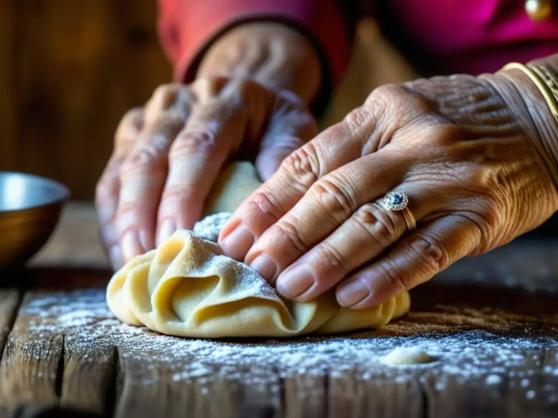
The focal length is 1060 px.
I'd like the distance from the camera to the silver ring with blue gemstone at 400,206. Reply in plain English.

The silver ring with blue gemstone at 400,206 has a depth from the camera of 466 mm.

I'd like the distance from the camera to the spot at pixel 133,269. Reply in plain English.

The spot at pixel 133,269 has a depth from the camera of 485 mm.

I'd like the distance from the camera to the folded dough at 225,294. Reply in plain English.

The folded dough at 225,294 has a depth from the camera of 461 mm.

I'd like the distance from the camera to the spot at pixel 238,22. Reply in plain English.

The spot at pixel 238,22 has a depth from the camera of 666 mm.

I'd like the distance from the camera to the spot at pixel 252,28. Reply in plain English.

The spot at pixel 252,28 has a depth from the camera of 664 mm.

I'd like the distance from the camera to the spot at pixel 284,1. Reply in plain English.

The spot at pixel 284,1 has a depth from the camera of 663 mm.

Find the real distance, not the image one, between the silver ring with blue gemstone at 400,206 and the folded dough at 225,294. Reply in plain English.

The distance separating the silver ring with blue gemstone at 400,206 and the folded dough at 225,294 is roughly 86 mm.

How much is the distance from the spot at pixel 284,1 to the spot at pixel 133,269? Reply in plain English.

The real-world distance between the spot at pixel 284,1 and the spot at pixel 133,269 is approximately 248 mm.

